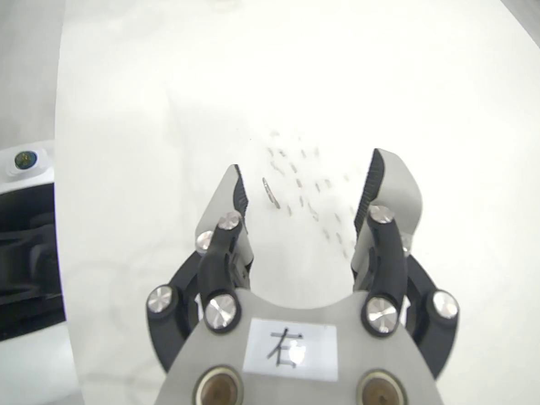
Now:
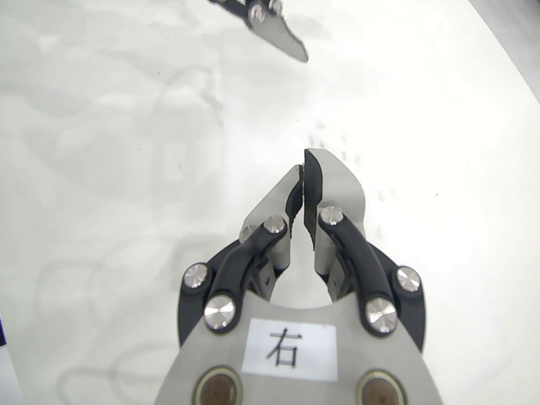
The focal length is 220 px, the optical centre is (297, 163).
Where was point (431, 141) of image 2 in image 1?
[483, 144]
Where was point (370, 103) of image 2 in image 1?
[422, 106]
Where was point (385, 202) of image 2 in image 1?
[439, 201]
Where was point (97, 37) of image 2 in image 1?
[167, 41]
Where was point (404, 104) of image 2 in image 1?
[454, 108]
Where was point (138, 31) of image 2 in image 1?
[204, 38]
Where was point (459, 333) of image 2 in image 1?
[514, 336]
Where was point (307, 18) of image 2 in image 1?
[358, 27]
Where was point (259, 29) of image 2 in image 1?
moved
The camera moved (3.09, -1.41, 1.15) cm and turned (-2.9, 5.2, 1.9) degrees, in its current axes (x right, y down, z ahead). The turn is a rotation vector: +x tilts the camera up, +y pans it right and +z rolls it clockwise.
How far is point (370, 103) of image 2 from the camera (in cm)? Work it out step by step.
Same point in image 1: (422, 106)
Lens distortion: small
Without the rotation = (422, 106) rotated by (2.9, -5.2, -1.9) degrees = (396, 93)
Parallax in x = 396 - 370 = 26 px
Pixels from centre = 396 - 297 = 99 px
Depth = (focal length × move right - pixels from centre × move ahead) / parallax = (220 × 3.09 - 99 × 1.15) / 26 = (679.8 - 113.85) / 26 = 565.95 / 26 = 21.8 cm
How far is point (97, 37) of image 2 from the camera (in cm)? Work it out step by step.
Same point in image 1: (167, 41)
Lens distortion: too large to triangulate
Estimated depth ≈ 19.2 cm
